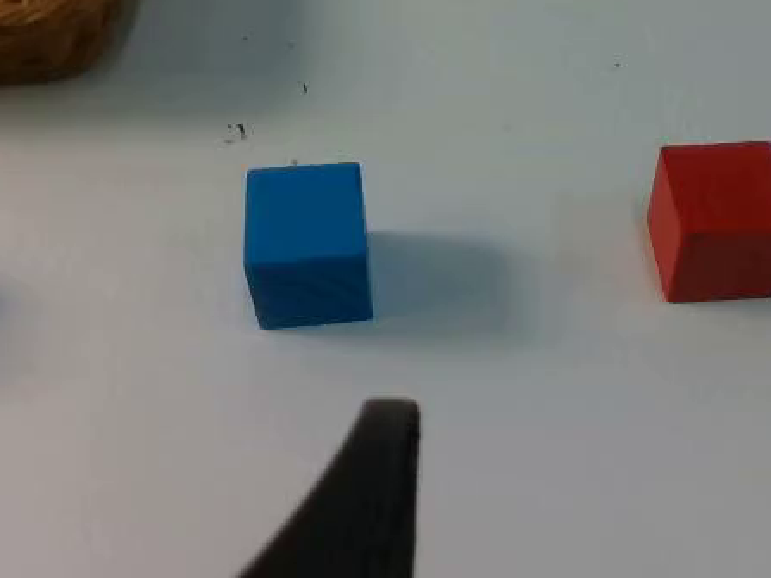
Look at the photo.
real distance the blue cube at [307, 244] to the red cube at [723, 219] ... 0.17m
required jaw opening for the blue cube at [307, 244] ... 0.05m
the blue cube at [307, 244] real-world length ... 0.07m
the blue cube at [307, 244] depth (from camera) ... 0.42m
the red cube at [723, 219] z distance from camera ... 0.42m
